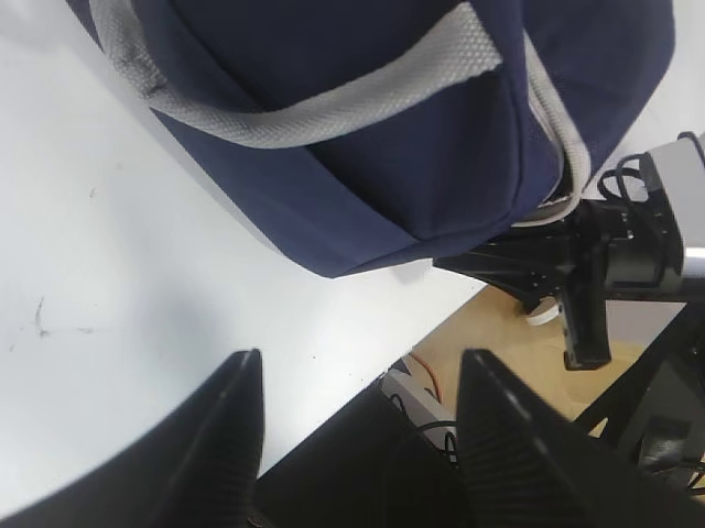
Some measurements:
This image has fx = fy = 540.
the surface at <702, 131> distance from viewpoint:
0.55 m.
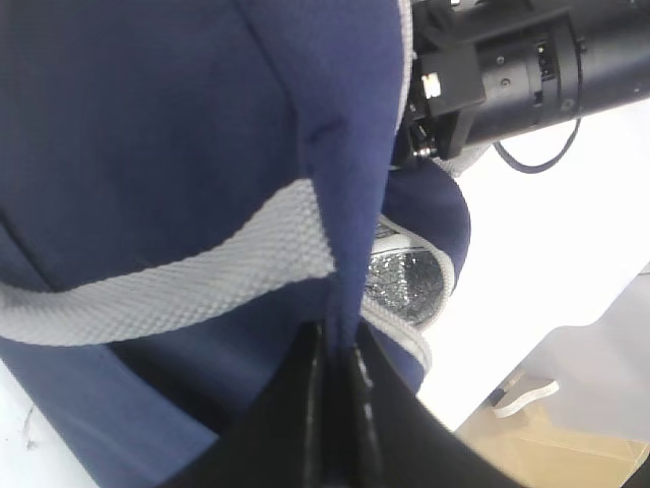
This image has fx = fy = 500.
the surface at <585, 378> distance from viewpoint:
1.15 m.
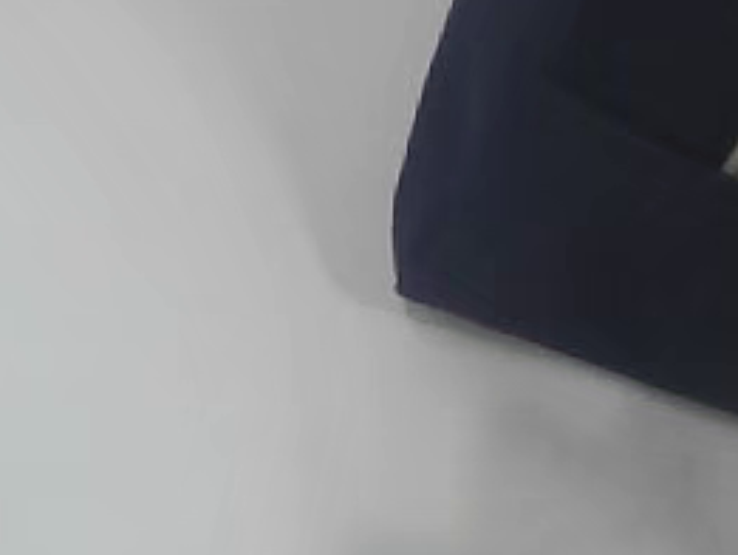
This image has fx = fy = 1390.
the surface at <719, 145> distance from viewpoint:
0.32 m.
